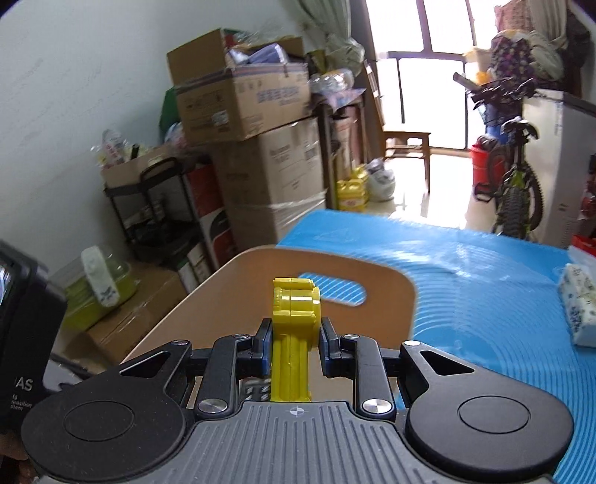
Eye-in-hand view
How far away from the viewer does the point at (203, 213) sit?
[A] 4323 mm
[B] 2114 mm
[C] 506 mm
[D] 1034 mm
D
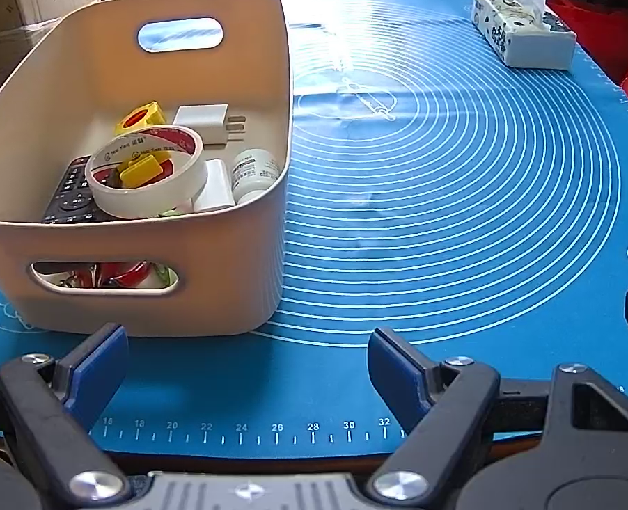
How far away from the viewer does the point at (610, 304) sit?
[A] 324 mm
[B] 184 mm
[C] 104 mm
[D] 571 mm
A
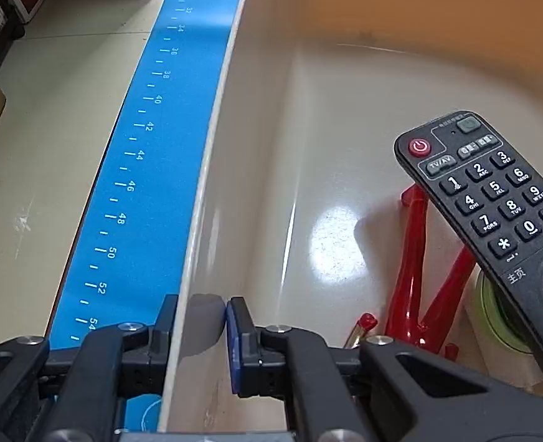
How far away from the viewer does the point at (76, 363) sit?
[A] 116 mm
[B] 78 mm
B
